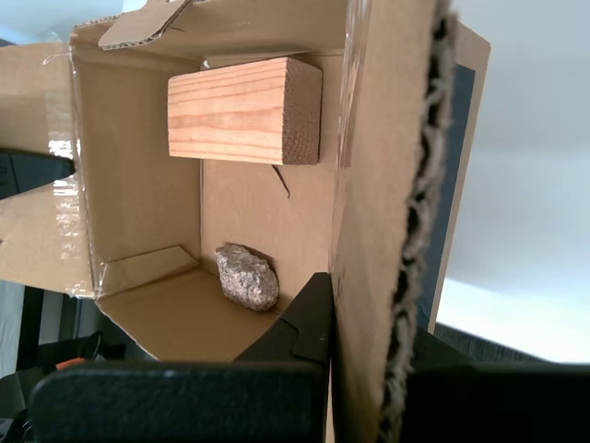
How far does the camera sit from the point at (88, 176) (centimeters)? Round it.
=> about 26 centimeters
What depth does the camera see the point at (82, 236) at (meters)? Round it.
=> about 0.27 meters
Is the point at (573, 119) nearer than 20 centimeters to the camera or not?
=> yes
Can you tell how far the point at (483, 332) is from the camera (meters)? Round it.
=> about 0.20 meters
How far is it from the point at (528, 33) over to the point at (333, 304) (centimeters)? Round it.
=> about 16 centimeters
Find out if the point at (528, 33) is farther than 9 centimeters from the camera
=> yes
